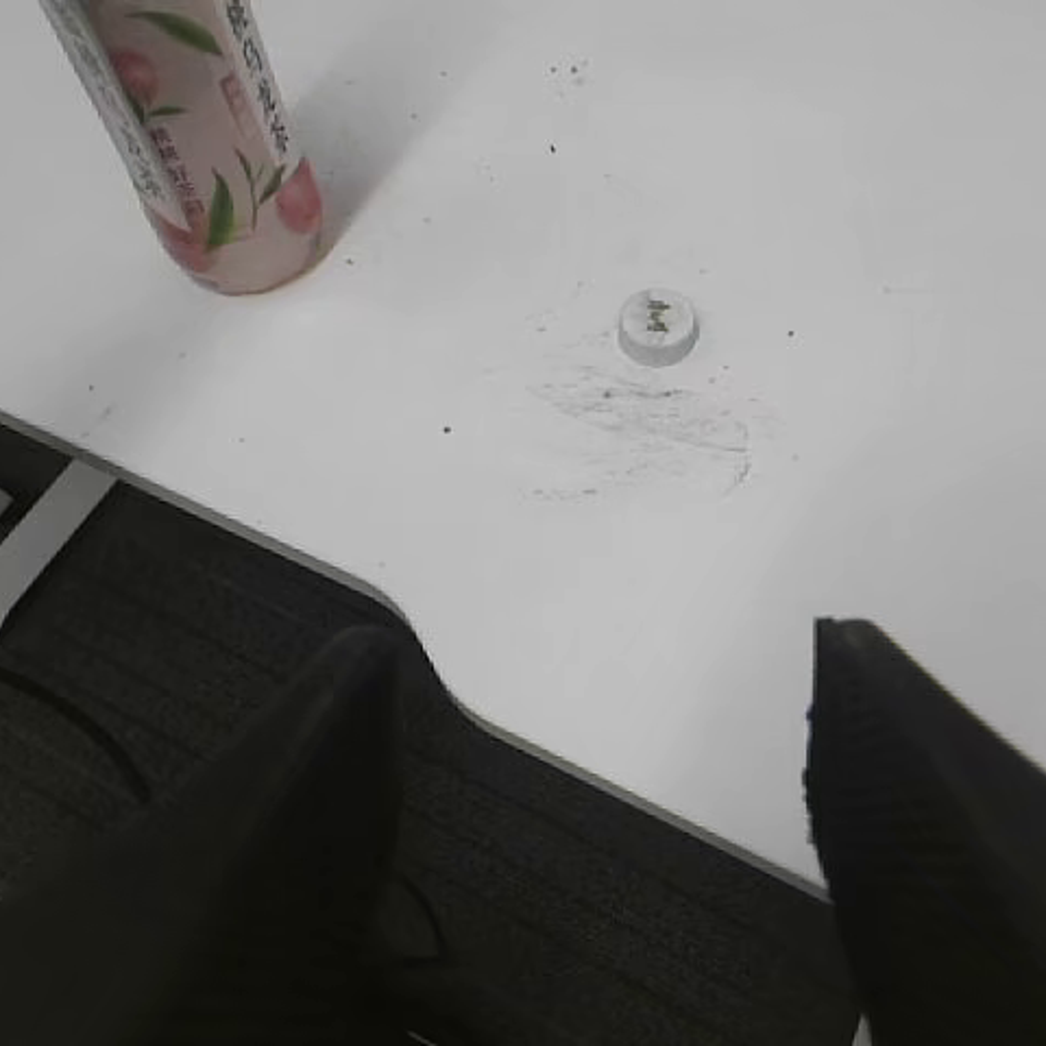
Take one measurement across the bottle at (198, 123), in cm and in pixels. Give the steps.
Actual size ≈ 5.9 cm
Opposite edges: (124, 160), (276, 85)
Apparent size = sqrt((276 - 124)^2 + (160 - 85)^2) = 169 px
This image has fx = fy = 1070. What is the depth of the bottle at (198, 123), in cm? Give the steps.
Distance from the camera = focal length * actual size / apparent size = 1070 * 5.9 / 169 = 37.4 cm
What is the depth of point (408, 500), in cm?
38.6
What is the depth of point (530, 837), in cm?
110.8
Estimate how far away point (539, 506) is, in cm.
38.5
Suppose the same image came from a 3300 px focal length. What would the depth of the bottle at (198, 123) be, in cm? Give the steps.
Distance from the camera = focal length * actual size / apparent size = 3300 * 5.9 / 169 = 115.2 cm
